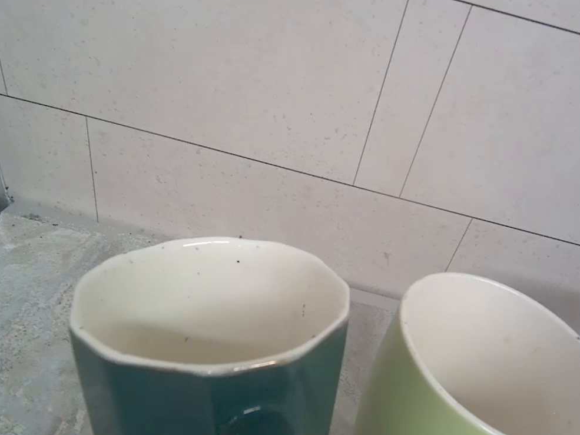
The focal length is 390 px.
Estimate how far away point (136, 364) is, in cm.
8.9
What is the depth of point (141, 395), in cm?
9.1
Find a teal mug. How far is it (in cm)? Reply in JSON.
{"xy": [148, 416], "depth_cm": 9.3}
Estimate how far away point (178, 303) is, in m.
0.144
